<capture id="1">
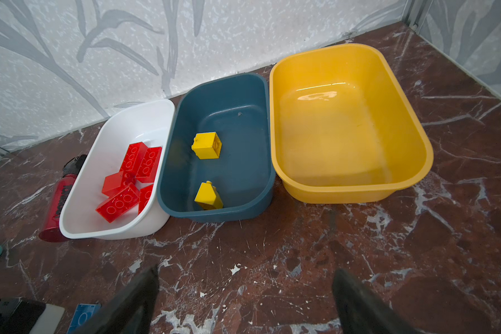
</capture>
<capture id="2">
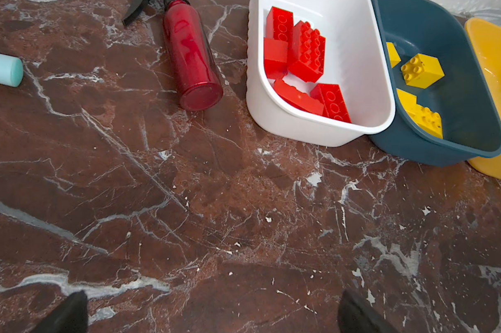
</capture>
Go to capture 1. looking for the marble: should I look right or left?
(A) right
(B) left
(A) right

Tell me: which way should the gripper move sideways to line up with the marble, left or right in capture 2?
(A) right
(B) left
(B) left

